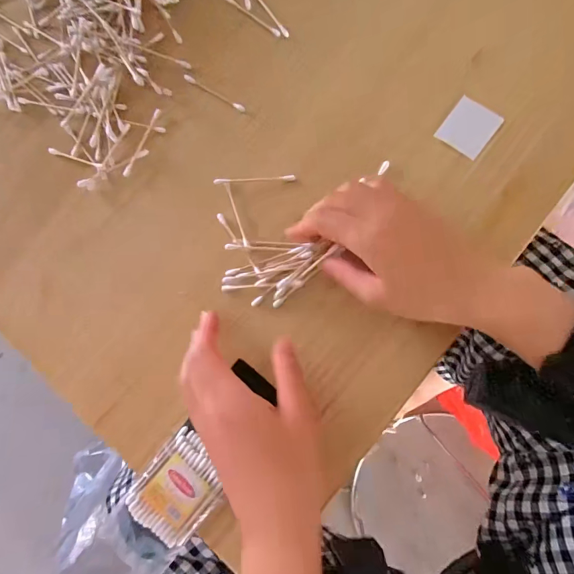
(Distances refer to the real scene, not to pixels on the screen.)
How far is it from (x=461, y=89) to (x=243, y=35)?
20.4 centimetres

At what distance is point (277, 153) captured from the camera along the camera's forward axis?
345 mm

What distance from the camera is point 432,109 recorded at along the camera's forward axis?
0.323 metres

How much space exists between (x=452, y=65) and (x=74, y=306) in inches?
16.18

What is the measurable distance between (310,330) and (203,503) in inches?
6.44

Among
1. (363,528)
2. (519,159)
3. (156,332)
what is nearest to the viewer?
(519,159)

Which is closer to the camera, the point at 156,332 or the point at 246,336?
the point at 246,336

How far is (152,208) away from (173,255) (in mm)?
50

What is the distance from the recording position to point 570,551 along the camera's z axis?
11.40 inches

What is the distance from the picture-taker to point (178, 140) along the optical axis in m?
0.357

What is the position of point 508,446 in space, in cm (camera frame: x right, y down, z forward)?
(20.4, 14.7, 35.0)

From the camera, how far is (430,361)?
302 mm

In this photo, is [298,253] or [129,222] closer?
[298,253]

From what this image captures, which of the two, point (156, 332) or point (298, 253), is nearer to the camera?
point (298, 253)

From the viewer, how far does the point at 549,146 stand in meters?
0.306

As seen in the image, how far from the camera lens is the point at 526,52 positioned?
0.330m

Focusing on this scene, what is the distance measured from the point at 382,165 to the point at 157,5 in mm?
265

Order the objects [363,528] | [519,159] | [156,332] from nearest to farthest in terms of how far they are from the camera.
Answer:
[519,159]
[156,332]
[363,528]

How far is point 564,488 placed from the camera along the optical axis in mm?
303

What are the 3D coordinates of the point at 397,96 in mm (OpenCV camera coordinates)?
(95, -164, 329)

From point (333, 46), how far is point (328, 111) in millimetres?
60

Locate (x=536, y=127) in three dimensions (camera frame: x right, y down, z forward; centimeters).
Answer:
(20.5, -13.1, 31.2)

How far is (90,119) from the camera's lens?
36.1cm
